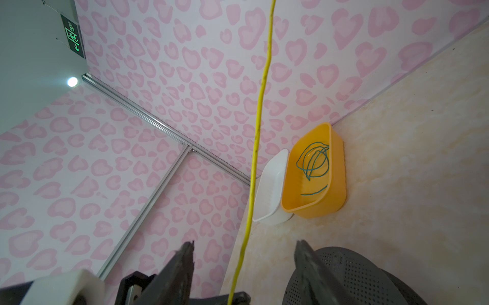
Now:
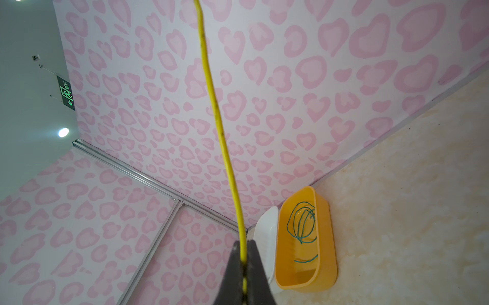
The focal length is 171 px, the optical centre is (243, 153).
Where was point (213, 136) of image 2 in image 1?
[225, 70]
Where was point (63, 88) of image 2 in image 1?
[68, 30]
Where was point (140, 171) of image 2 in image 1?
[149, 113]
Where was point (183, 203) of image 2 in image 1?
[192, 149]
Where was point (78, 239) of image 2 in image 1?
[93, 167]
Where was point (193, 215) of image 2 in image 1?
[201, 161]
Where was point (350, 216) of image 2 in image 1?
[366, 148]
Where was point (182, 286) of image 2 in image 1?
[190, 220]
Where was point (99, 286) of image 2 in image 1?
[114, 209]
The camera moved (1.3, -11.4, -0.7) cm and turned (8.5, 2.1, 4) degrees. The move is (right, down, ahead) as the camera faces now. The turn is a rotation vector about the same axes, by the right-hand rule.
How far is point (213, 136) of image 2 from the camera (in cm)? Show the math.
Same point in image 1: (225, 70)
Lens distortion: small, but non-square pixels can throw off triangulation
Depth by eye ≈ 62.5 cm
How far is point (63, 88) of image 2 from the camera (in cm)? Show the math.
Same point in image 1: (68, 30)
Lens distortion: small, but non-square pixels can throw off triangulation
Depth by eye ≈ 162.3 cm
